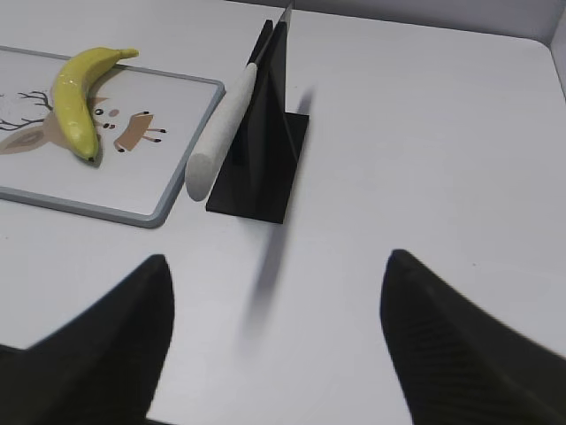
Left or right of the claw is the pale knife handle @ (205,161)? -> left
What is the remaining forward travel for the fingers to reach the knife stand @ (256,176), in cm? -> 27.1 cm
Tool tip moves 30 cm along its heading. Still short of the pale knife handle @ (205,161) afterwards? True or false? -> false
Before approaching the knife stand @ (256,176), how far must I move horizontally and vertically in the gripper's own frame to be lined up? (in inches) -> left: 0.7 in, down: 3.0 in
